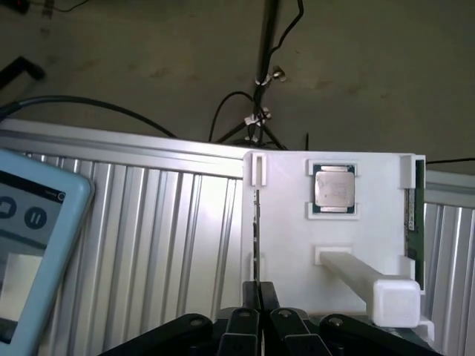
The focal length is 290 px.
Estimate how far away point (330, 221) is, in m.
0.322
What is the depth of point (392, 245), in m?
0.323
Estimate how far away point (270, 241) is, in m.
0.324
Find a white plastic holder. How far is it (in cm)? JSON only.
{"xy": [391, 297], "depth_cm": 18.0}
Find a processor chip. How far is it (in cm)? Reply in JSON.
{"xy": [334, 179], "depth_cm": 31.4}
